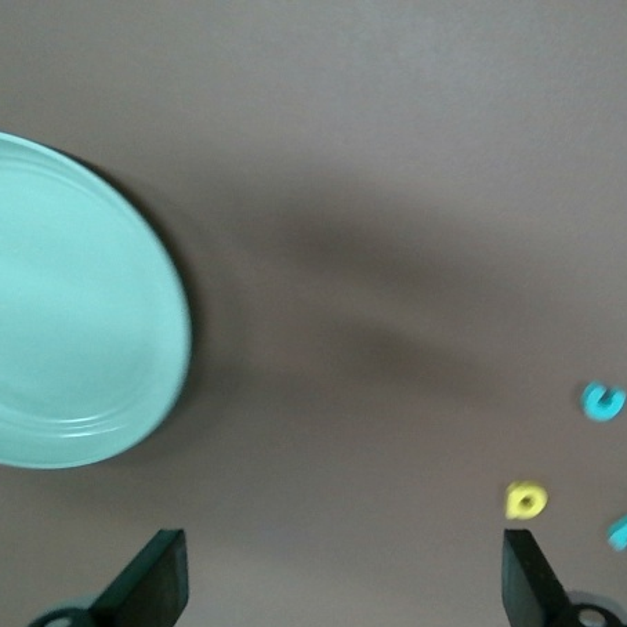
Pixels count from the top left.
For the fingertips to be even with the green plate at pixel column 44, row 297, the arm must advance 159 millimeters.
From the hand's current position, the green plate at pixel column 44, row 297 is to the left.
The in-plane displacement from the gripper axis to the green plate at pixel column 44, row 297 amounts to 189 millimeters left and 72 millimeters up.
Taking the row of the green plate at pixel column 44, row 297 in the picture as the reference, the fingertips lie below it.
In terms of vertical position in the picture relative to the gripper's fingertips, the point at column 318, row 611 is further down.
